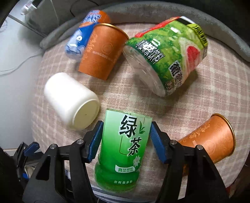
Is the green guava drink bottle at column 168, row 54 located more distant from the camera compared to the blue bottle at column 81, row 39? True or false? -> false
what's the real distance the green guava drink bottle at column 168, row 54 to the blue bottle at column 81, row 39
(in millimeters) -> approx 157 millimeters
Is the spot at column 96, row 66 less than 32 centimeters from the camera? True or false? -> true
